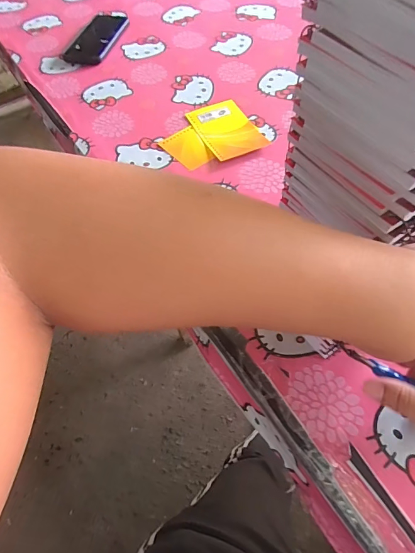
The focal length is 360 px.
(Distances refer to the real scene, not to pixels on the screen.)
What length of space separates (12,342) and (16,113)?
1491 millimetres

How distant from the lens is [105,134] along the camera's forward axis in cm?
54.1

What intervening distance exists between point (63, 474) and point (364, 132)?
1227mm

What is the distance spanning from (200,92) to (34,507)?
114.7cm

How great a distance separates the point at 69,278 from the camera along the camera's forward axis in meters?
0.13

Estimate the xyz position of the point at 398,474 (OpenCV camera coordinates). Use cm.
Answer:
(15.4, 16.0, 29.0)

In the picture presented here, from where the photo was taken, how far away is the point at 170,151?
20.29 inches

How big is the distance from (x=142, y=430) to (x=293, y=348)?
92.7 cm

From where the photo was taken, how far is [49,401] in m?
1.18

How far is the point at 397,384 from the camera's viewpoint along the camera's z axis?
264 mm

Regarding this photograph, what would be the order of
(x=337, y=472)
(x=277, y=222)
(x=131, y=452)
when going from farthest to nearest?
1. (x=131, y=452)
2. (x=337, y=472)
3. (x=277, y=222)

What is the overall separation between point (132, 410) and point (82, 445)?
7.06 inches

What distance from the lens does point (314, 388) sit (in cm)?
32.8

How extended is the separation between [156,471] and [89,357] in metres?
0.44

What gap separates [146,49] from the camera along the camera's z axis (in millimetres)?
677

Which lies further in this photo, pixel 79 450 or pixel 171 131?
pixel 79 450

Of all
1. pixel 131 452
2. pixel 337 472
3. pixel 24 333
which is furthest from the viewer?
pixel 131 452

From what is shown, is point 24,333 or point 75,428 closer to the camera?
point 24,333

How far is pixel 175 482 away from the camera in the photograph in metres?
1.04

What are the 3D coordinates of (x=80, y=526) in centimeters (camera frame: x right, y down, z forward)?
(-35.3, 69.4, 99.7)

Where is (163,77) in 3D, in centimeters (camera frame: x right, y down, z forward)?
(-7.7, -34.4, 62.1)

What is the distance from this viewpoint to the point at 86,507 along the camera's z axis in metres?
1.03

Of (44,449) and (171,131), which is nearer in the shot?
(171,131)
